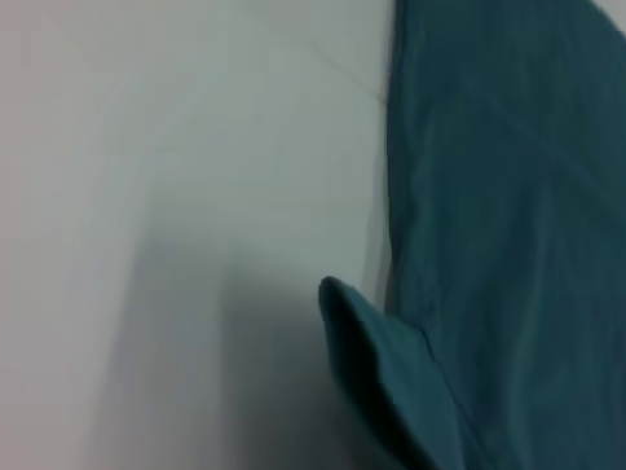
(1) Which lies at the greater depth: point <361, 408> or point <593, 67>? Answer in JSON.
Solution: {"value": "point <593, 67>"}
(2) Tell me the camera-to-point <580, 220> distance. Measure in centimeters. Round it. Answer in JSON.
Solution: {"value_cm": 47}
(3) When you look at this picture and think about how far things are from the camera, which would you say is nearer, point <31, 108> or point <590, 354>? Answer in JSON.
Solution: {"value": "point <31, 108>"}
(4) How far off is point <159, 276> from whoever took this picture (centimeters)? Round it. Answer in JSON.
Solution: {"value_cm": 24}
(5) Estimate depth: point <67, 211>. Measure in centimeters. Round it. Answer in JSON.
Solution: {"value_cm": 23}
